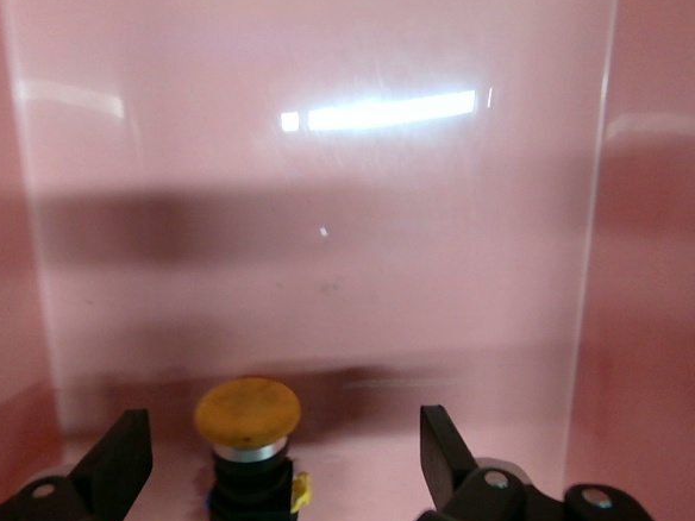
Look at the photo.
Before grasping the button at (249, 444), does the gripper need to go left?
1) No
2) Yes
2
